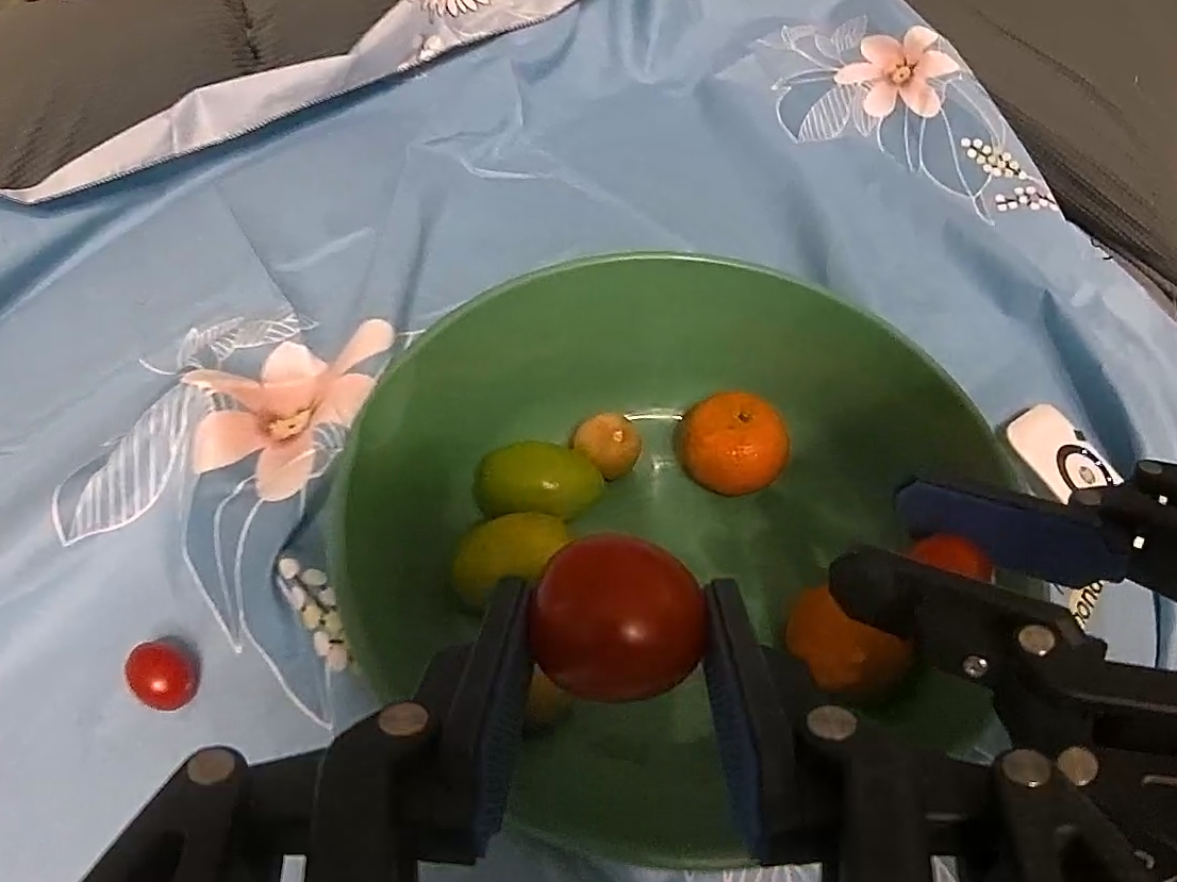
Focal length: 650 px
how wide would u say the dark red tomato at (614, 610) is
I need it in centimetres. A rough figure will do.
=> Something like 3 centimetres.
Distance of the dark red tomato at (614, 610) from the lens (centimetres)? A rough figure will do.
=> Somewhere near 10 centimetres.
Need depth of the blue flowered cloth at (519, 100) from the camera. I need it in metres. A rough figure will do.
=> Its depth is about 0.43 metres.
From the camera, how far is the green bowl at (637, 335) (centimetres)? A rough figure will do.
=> 26 centimetres, roughly.
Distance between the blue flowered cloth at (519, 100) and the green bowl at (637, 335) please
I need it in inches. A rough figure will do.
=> About 11 inches, straight-line.
